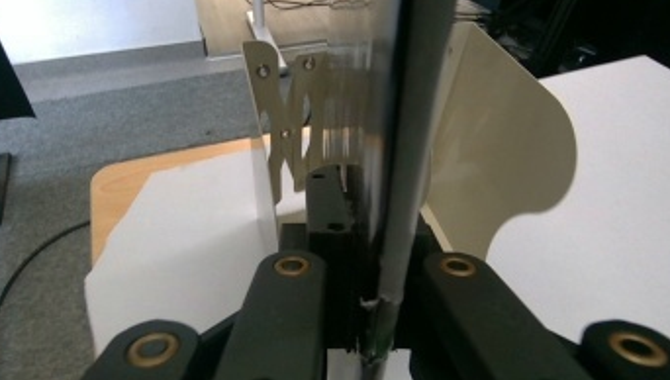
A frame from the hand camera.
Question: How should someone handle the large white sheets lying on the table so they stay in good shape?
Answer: Lift them gently by the edges with clean hands so they don't crease or smudge.

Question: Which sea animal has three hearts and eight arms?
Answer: The octopus

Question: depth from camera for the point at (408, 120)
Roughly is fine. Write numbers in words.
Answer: five centimetres

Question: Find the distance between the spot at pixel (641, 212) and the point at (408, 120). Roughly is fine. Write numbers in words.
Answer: forty-seven centimetres

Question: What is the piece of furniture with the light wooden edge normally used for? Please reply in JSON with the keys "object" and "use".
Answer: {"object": "table", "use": "holding things up on a flat surface for working or placing items"}

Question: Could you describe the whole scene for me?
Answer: A black gripper with brass-coloured rings at its joints reaches over a wooden-edged table partly covered by white sheets. Beige panels with curved edges stand on the table, and a tall shiny grey object rises in the middle of the view. Behind them are a grey carpeted floor, a pale wall and some dark cables.

